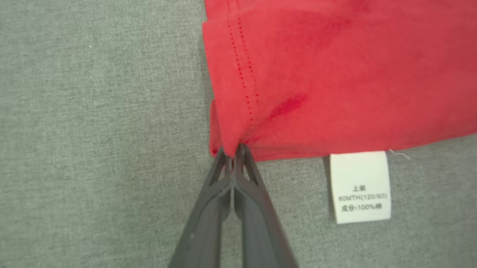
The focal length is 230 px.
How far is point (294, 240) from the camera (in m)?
0.102
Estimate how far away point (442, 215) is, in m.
0.110
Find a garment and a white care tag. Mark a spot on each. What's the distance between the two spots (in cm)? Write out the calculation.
Garment: pixel (371, 54), depth: about 12.1 cm
White care tag: pixel (360, 168), depth: about 10.8 cm
Offset across the image: about 5.9 cm
Depth offset = 12.1 - 10.8 = 1.3 cm
Distance = sqrt(offset across the image^2 + depth offset^2) = sqrt(5.9^2 + 1.3^2) = 6.0 cm
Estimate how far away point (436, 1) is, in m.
0.132
